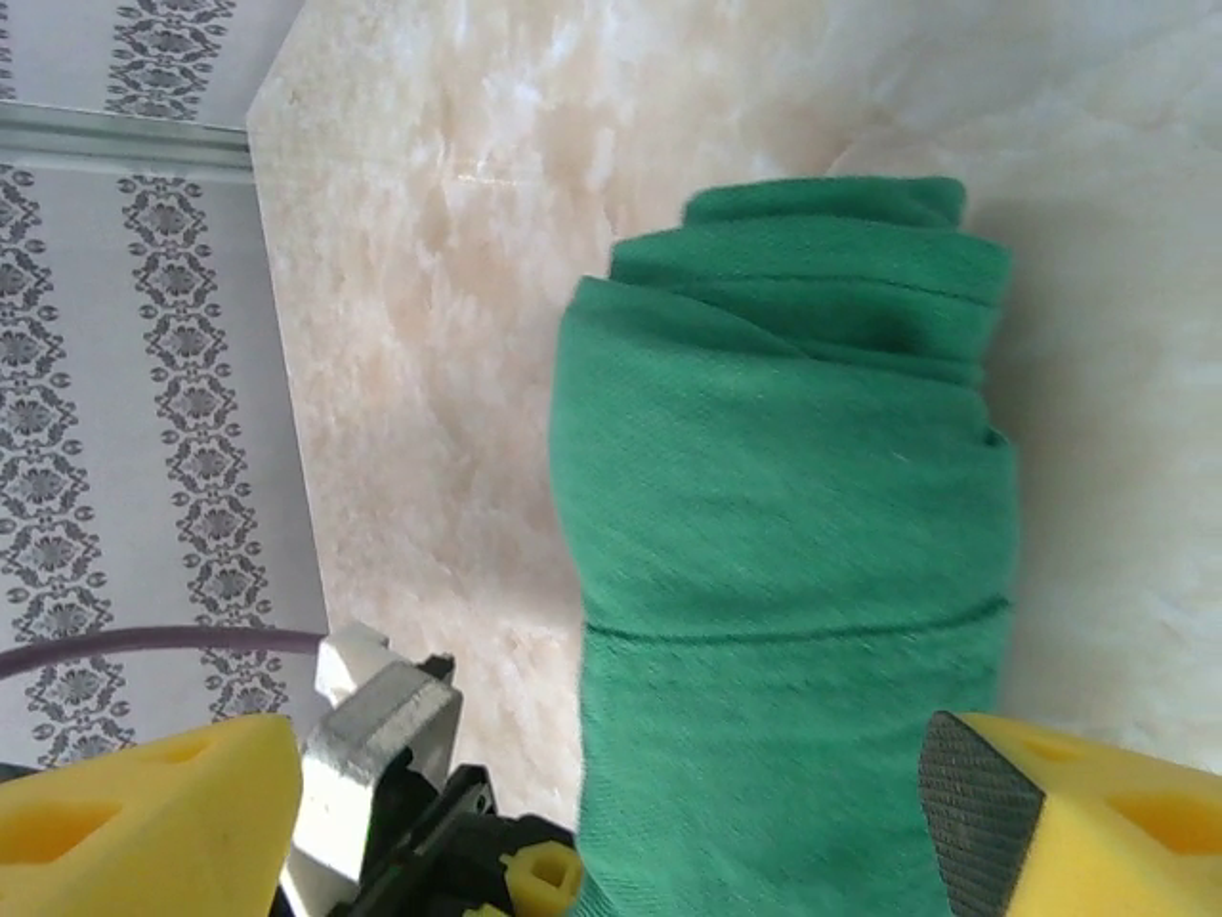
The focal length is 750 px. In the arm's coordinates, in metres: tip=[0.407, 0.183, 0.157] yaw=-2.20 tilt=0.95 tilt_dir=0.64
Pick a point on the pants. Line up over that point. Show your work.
Pants: pixel (783, 554)
Spot straight below the gripper: (960, 599)
Gap right in the picture ≈ -0.020 m
Gap up in the picture ≈ 0.009 m
Picture right, in the arm's axes = (cos(yaw), sin(yaw)) = (cos(-2.20), sin(-2.20)) = (-0.589, -0.808)
Picture up, in the arm's axes = (-sin(yaw), cos(yaw)) = (0.808, -0.589)
Move = gap right * picture right + gap up * picture up = -0.020 * (-0.589, -0.808) + 0.009 * (0.808, -0.589) = (0.019, 0.011) m
Goal = tip + move = (0.407, 0.183) + (0.019, 0.011) = (0.426, 0.194) m
Length of the move = sqrt(0.019^2 + 0.011^2) = 0.022 m
Lined up already (within 0.02 m)? 0.022 >= 0.02, so no
